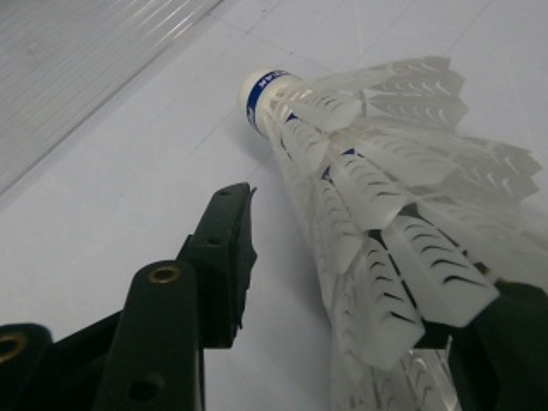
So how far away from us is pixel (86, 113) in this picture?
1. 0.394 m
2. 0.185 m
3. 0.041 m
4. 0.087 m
2. 0.185 m
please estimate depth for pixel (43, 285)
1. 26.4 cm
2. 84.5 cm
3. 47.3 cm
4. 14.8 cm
4. 14.8 cm
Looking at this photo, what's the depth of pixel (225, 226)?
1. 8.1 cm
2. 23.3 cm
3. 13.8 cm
1. 8.1 cm
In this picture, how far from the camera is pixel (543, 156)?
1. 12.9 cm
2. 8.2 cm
1. 12.9 cm
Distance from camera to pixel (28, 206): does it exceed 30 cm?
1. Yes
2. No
2. No
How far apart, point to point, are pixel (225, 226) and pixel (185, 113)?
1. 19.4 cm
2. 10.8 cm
2. 10.8 cm
